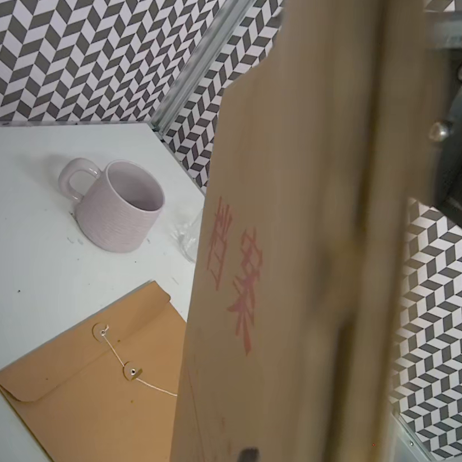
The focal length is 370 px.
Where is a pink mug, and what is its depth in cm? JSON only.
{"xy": [118, 209], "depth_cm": 50.1}
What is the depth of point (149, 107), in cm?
79.6
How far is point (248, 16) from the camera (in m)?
0.717
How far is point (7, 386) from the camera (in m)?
0.364
